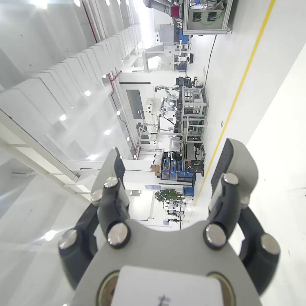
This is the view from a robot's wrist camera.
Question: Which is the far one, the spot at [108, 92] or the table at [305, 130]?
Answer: The spot at [108, 92] is deeper.

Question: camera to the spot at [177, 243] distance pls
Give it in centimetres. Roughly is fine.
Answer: 7 cm.

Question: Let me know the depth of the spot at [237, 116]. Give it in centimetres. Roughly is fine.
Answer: 187 cm.

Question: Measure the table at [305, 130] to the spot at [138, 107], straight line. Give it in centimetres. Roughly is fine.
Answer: About 737 cm, straight-line.

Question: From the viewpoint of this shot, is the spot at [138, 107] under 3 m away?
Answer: no

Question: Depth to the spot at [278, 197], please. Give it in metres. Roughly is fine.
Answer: Approximately 0.35 m.

